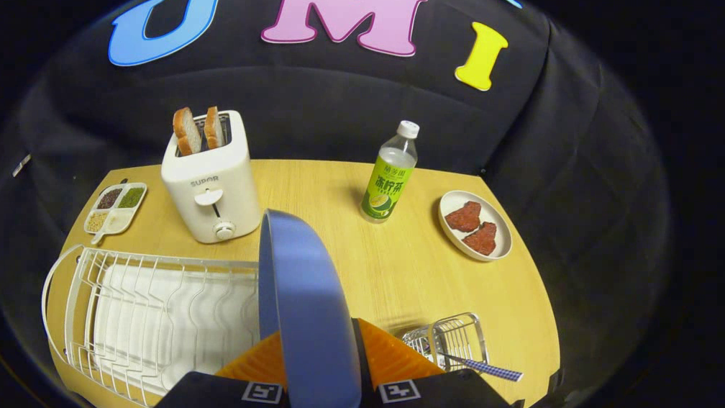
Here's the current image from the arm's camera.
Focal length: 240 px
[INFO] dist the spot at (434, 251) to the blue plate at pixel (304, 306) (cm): 37.0
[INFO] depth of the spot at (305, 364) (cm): 6.6
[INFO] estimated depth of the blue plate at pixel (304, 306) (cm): 9.0
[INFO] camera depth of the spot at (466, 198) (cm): 54.6
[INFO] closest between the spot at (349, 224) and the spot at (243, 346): spot at (243, 346)
